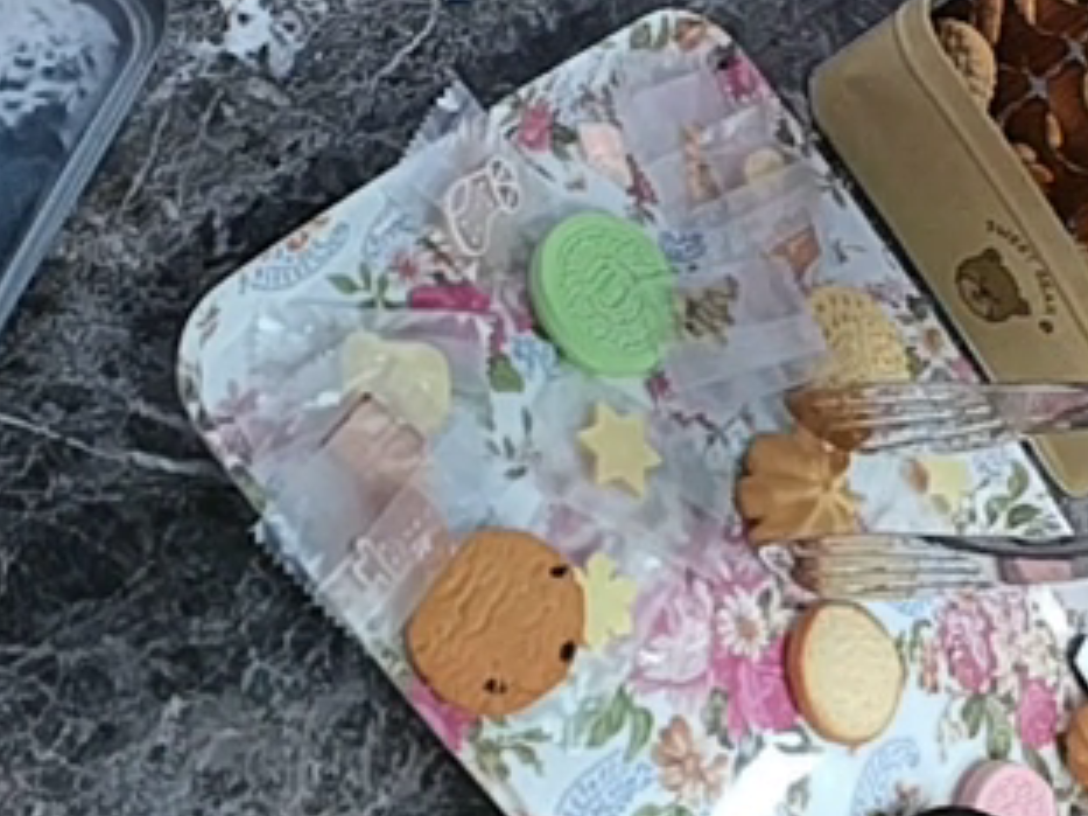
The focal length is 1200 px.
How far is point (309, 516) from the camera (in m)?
0.25
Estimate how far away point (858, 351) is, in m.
0.34
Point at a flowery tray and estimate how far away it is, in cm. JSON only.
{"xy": [669, 786], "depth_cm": 28.5}
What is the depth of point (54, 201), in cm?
25.1
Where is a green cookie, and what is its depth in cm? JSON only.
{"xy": [599, 278], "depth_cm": 30.4}
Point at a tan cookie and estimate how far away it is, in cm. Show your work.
Position in the image: (491, 639)
Opposite edges: (448, 703), (555, 551)
Size in pixels = sqrt((555 - 448)^2 + (703 - 551)^2) = 186 px
True size: about 4.3 cm
Depth = focal length * true size / size in pixels = 1200 * 4.3 / 186 = 27.7 cm
